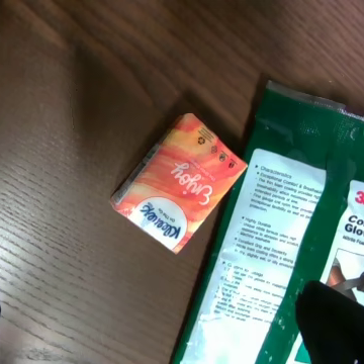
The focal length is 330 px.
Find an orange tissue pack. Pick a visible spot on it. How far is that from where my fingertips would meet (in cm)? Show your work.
Where the fingertips would meet: at (141, 298), depth ≈ 9.5 cm
Orange tissue pack: at (179, 182), depth ≈ 20.2 cm
Ahead = object depth − fingertip depth = 20.2 − 9.5 = 10.7 cm
Right of the fingertips ≈ 2.2 cm
Down from the fingertips ≈ -3.4 cm
Total distance = √(ahead² + right² + down²) = √(10.7² + 2.2² + (-3.4)²) = 11.4 cm
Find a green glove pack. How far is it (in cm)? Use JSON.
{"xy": [304, 252], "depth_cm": 22.1}
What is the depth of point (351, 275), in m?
0.225
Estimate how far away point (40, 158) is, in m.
0.211
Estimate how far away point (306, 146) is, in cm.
22.0
